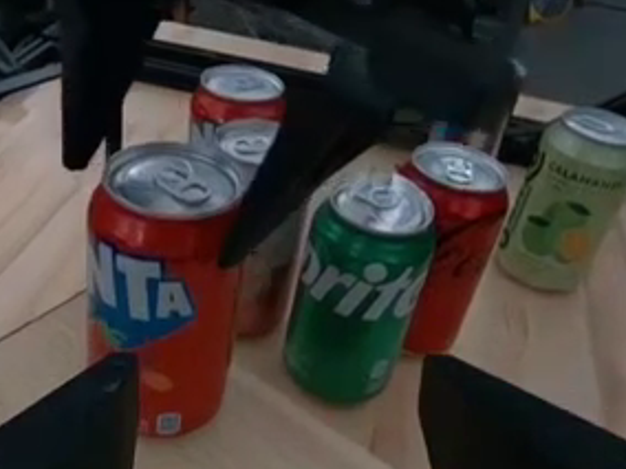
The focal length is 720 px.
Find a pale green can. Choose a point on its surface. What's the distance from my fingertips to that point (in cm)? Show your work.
Where the fingertips would meet: pixel (287, 391), depth ≈ 11.0 cm
Pale green can: pixel (565, 197), depth ≈ 48.0 cm
Ahead = object depth − fingertip depth = 48.0 − 11.0 = 37.0 cm
Right of the fingertips ≈ 22.3 cm
Down from the fingertips ≈ -6.6 cm
Distance = √(ahead² + right² + down²) = √(37.0² + 22.3² + (-6.6)²) = 43.7 cm
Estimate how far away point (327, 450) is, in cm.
34.2
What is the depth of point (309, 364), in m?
0.41
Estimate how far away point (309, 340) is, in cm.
39.9
